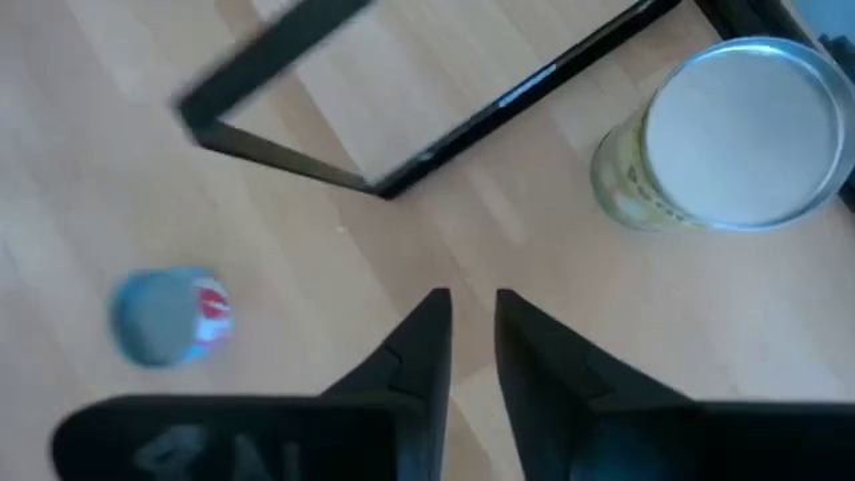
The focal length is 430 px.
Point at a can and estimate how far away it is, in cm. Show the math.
Location: (728, 158)
Endpoints: (722, 43), (722, 229)
Span in the image = 229 − 43 = 186 px
Real span ≈ 6.5 cm
Depth = focal length × real span ÷ span in the image = 430 × 6.5 ÷ 186 = 15.0 cm
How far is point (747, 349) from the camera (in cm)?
23.8
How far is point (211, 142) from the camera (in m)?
0.103
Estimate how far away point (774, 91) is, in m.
0.148
